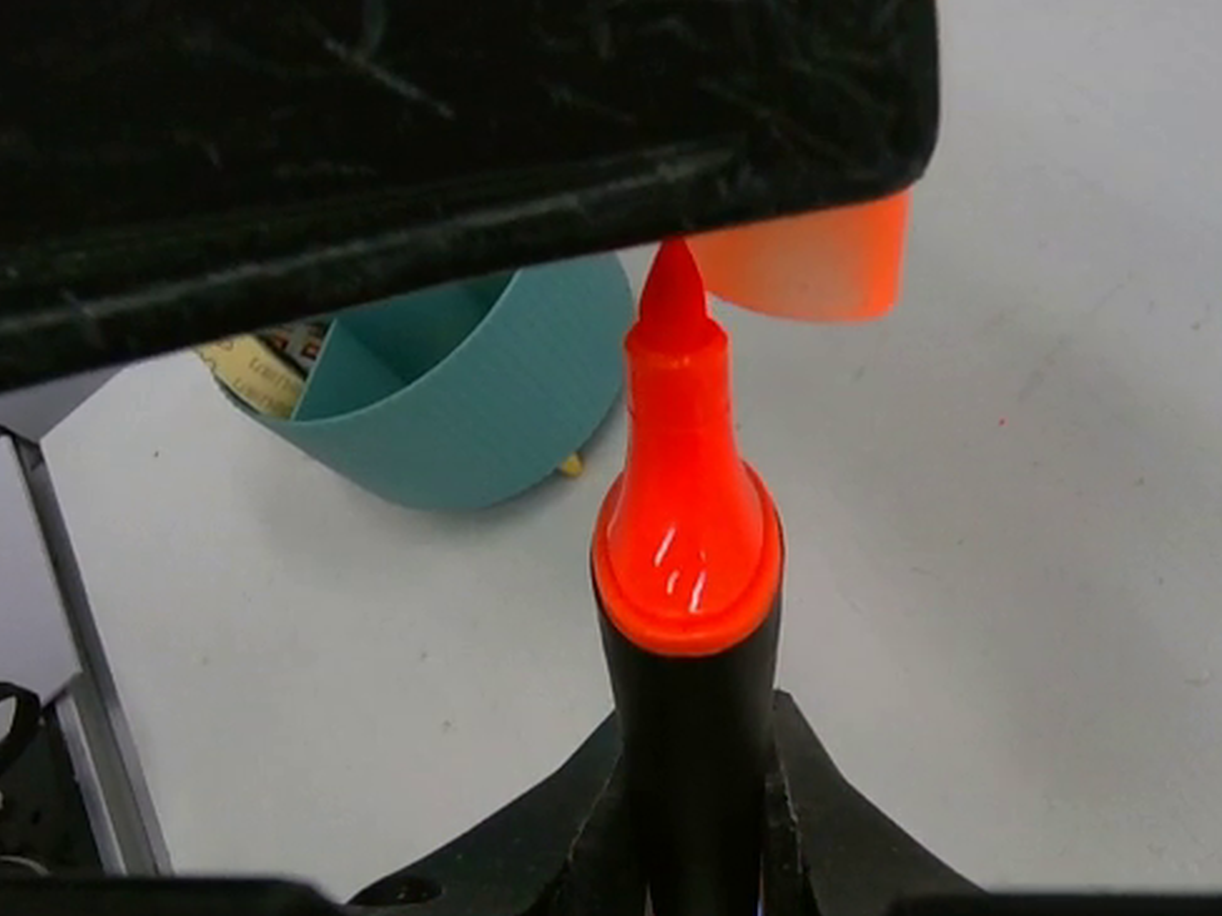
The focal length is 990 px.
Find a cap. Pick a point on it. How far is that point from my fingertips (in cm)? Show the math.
Where the fingertips would meet: at (711, 716), depth ≈ 14.9 cm
Cap: at (816, 257), depth ≈ 7.2 cm
Forward = object depth - fingertip depth = 7.2 - 14.9 = -7.7 cm
Right of the fingertips ≈ 1.1 cm
Down from the fingertips ≈ -4.2 cm
Distance = √(forward² + right² + down²) = √((-7.7)² + 1.1² + (-4.2)²) = 8.8 cm
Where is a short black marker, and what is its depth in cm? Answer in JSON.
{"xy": [691, 746], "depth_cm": 9.8}
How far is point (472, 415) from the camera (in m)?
0.344
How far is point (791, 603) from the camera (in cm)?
35.4
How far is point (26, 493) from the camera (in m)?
0.530
